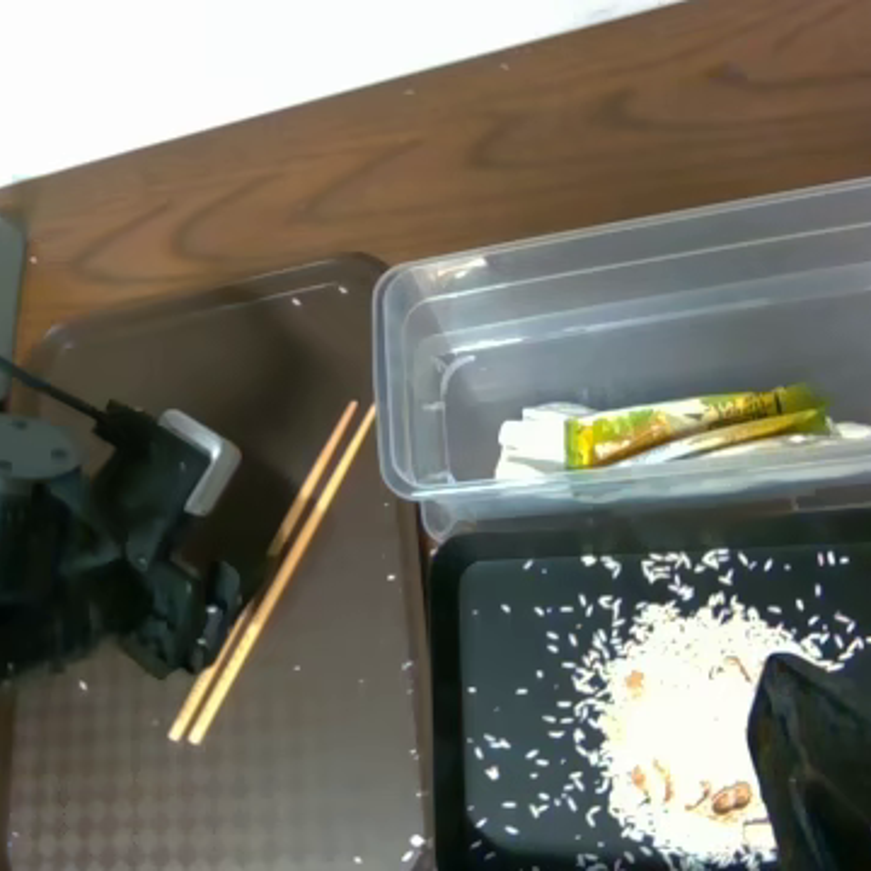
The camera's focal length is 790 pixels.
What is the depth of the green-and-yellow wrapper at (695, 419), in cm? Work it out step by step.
True size: about 12.9 cm
Endpoints: (567, 445), (816, 395)
Apparent size = sqrt((816 - 567)^2 + (445 - 395)^2) = 254 px
Depth = focal length * true size / apparent size = 790 * 12.9 / 254 = 40.1 cm
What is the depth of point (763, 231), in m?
0.407
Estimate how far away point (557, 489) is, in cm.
40.2
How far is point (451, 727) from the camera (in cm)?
43.3
